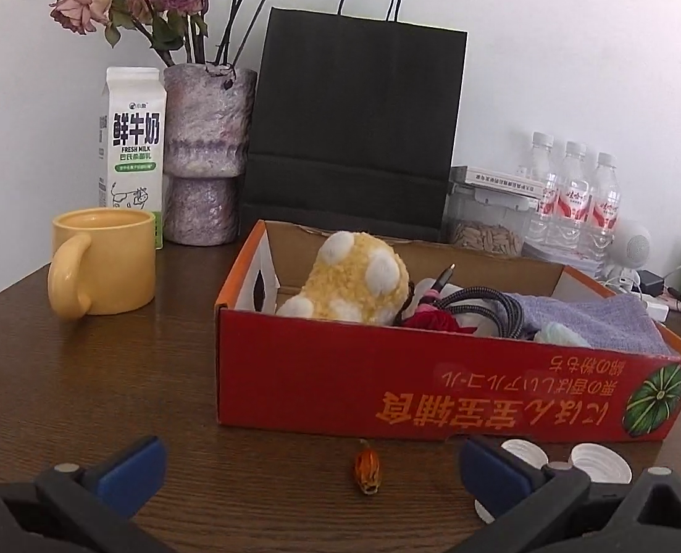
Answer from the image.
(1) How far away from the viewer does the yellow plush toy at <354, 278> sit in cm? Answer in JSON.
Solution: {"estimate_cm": 26.9}
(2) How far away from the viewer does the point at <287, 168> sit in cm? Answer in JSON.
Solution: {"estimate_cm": 57.4}
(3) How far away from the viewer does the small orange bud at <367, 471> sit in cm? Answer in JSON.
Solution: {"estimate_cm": 20.8}
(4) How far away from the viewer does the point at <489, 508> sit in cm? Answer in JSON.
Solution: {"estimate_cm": 10.7}
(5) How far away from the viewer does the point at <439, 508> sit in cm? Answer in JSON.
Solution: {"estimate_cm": 20.0}
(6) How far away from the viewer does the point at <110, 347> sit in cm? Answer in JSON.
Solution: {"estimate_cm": 30.7}
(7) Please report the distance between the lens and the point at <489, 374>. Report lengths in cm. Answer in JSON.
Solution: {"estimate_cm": 23.8}
